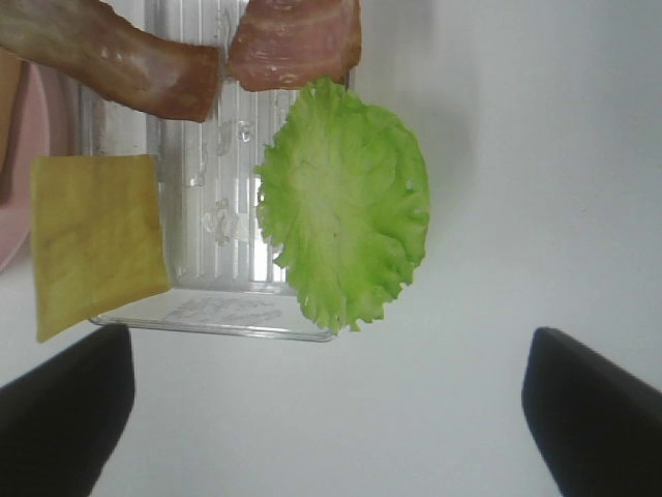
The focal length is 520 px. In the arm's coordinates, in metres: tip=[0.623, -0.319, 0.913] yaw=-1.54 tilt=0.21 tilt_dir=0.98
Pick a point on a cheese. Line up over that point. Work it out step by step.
Cheese: pixel (94, 238)
Spot straight below the gripper: (367, 244)
Gap right in the picture ≈ -0.133 m
Gap up in the picture ≈ -0.008 m
Picture right, in the arm's axes = (cos(yaw), sin(yaw)) = (cos(-1.54), sin(-1.54)) = (0.031, -1.000)
Picture up, in the arm's axes = (-sin(yaw), cos(yaw)) = (1.000, 0.031)
Move = gap right × picture right + gap up × picture up = -0.133 × (0.031, -1.000) + (-0.008) × (1.000, 0.031) = (-0.012, 0.133) m
Goal = tip + move = (0.623, -0.319) + (-0.012, 0.133) = (0.611, -0.186) m
Distance to move = √((-0.012)² + 0.133²) = 0.134 m
Lined up already (within 0.02 m)? 0.134 ≥ 0.02, so no
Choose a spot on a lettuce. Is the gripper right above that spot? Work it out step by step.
Lettuce: pixel (347, 202)
Spot straight below the gripper: (367, 244)
Gap right in the picture ≈ -0.011 m
Gap up in the picture ≈ 0.015 m
Picture right, in the arm's axes = (cos(yaw), sin(yaw)) = (cos(-1.54), sin(-1.54)) = (0.031, -1.000)
Picture up, in the arm's axes = (-sin(yaw), cos(yaw)) = (1.000, 0.031)
Move = gap right × picture right + gap up × picture up = -0.011 × (0.031, -1.000) + 0.015 × (1.000, 0.031) = (0.015, 0.011) m
Goal = tip + move = (0.623, -0.319) + (0.015, 0.011) = (0.638, -0.308) m
Distance to move = √(0.015² + 0.011²) = 0.019 m
Lined up (within 0.02 m)? 0.019 < 0.02, so yes
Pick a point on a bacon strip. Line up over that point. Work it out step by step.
Bacon strip: pixel (115, 57)
Spot straight below the gripper: (367, 244)
Gap right in the picture ≈ -0.133 m
Gap up in the picture ≈ 0.078 m
Picture right, in the arm's axes = (cos(yaw), sin(yaw)) = (cos(-1.54), sin(-1.54)) = (0.031, -1.000)
Picture up, in the arm's axes = (-sin(yaw), cos(yaw)) = (1.000, 0.031)
Move = gap right × picture right + gap up × picture up = -0.133 × (0.031, -1.000) + 0.078 × (1.000, 0.031) = (0.074, 0.135) m
Goal = tip + move = (0.623, -0.319) + (0.074, 0.135) = (0.697, -0.184) m
Distance to move = √(0.074² + 0.135²) = 0.154 m
Lined up already (within 0.02 m)? 0.154 ≥ 0.02, so no
